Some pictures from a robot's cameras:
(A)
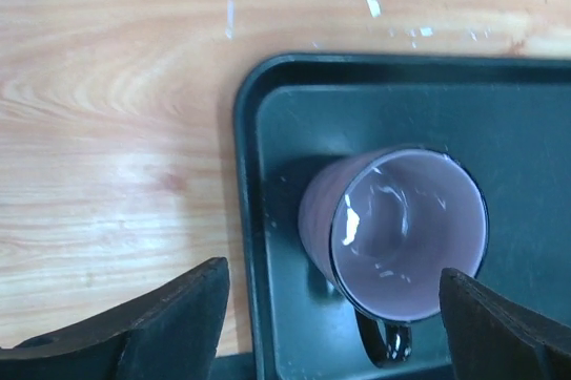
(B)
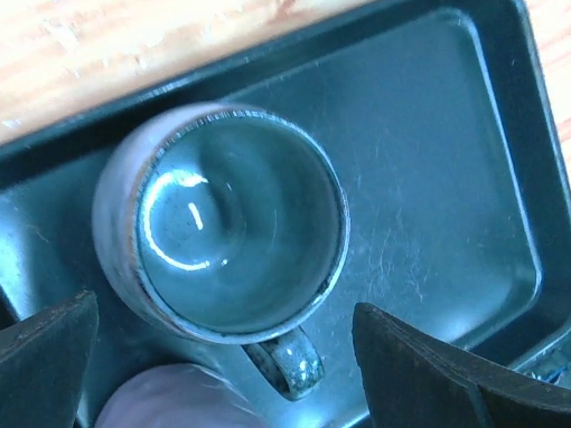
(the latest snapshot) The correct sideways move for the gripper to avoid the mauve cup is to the right.
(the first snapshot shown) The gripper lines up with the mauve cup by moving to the right.
